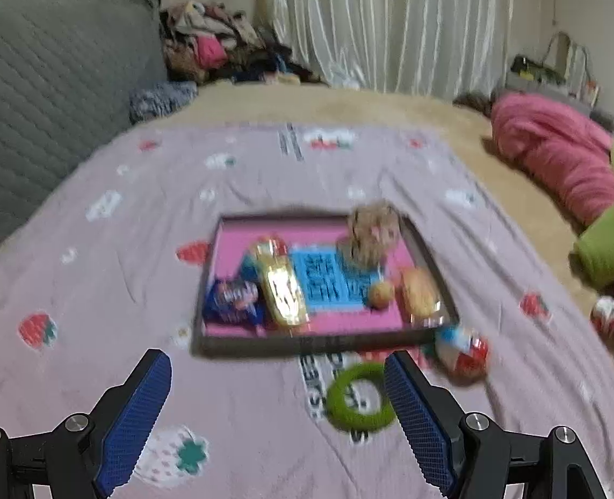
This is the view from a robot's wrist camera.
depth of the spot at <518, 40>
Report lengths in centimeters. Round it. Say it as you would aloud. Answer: Two hundred twenty-two centimetres.
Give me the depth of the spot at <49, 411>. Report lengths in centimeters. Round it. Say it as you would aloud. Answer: Twenty-four centimetres.
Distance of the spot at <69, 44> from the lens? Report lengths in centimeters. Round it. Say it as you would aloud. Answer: Sixty-eight centimetres.
